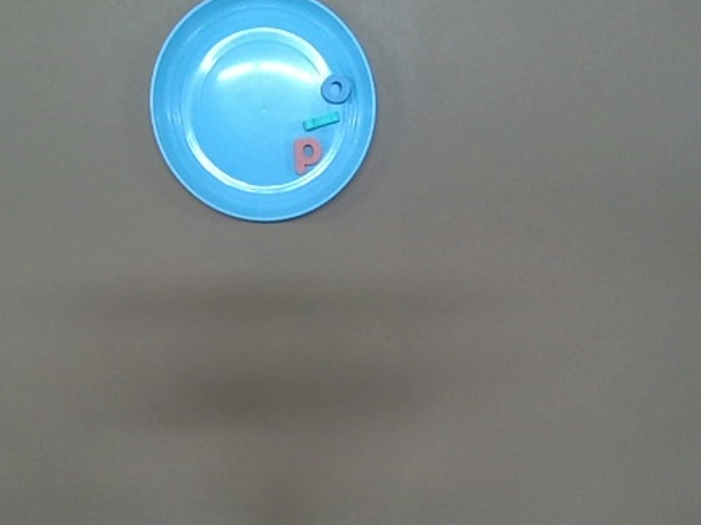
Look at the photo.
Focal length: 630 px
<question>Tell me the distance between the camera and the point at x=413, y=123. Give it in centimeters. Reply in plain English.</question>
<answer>About 59.4 centimetres.</answer>
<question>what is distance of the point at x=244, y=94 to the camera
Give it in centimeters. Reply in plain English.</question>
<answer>Roughly 57.0 centimetres.</answer>
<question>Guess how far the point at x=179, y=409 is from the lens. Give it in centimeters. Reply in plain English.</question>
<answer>The point at x=179, y=409 sits about 62.5 centimetres away.</answer>
